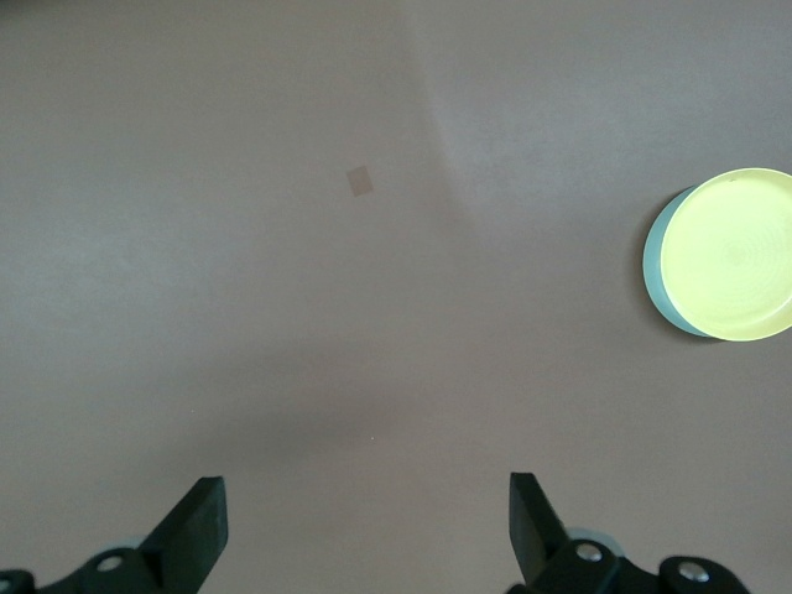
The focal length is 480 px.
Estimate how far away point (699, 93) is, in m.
0.522
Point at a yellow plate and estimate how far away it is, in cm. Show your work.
Pixel: (727, 241)
Opposite edges: (726, 173), (726, 339)
Apparent span = 339 - 173 = 166 px
Physical span ≈ 18.4 cm
Distance = focal length × physical span / apparent span = 480 × 18.4 / 166 = 53.2 cm
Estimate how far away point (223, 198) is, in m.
0.549
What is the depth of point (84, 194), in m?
0.552
